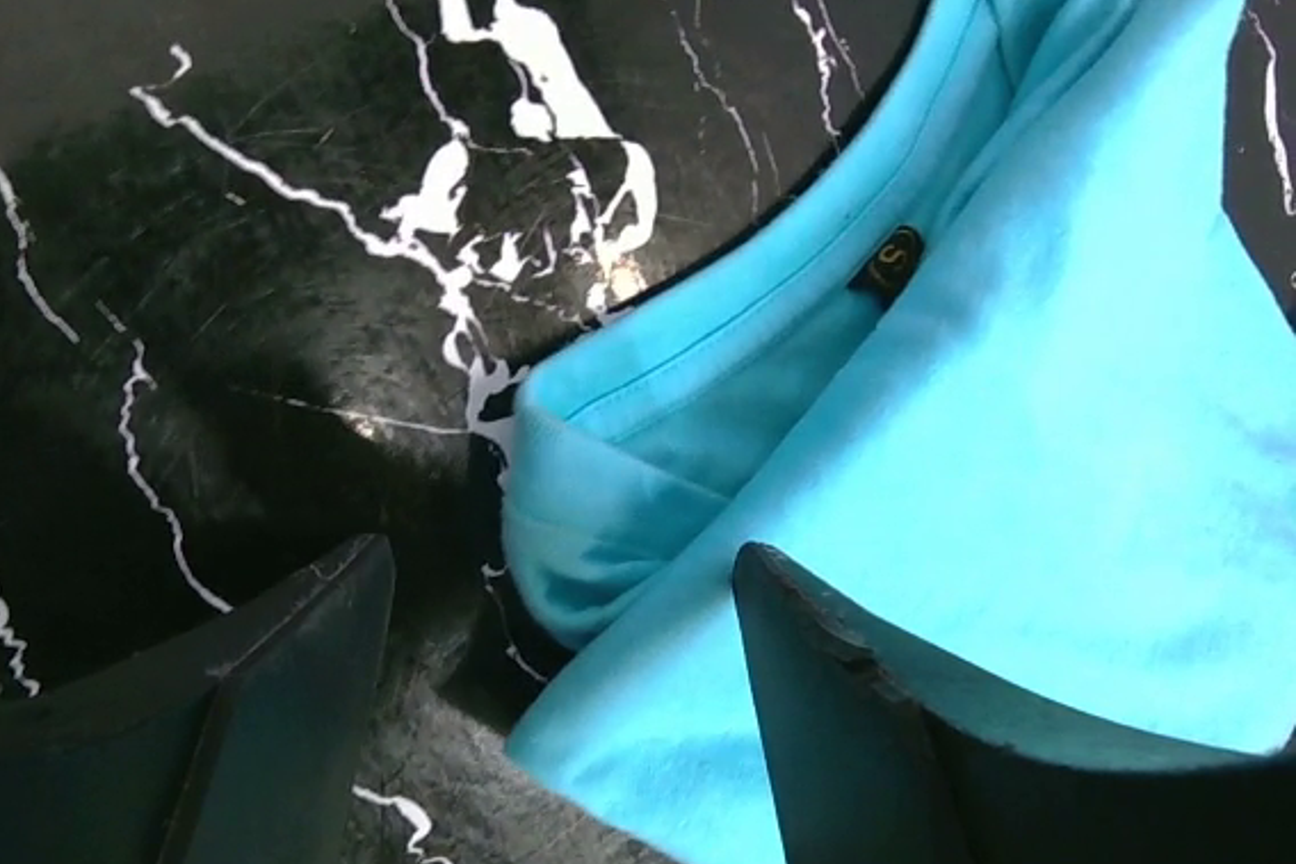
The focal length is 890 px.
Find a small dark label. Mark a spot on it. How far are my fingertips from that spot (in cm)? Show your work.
Where the fingertips would meet: pixel (557, 566), depth ≈ 14.9 cm
Small dark label: pixel (893, 265), depth ≈ 18.9 cm
Ahead = object depth − fingertip depth = 18.9 − 14.9 = 4.0 cm
Right of the fingertips ≈ 7.1 cm
Down from the fingertips ≈ -5.9 cm
Distance = √(ahead² + right² + down²) = √(4.0² + 7.1² + (-5.9)²) = 10.1 cm
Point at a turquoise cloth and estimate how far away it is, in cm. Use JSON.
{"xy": [1034, 459], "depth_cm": 18.3}
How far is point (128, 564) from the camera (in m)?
0.136
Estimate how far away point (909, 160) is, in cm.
19.3
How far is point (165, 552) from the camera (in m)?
0.138
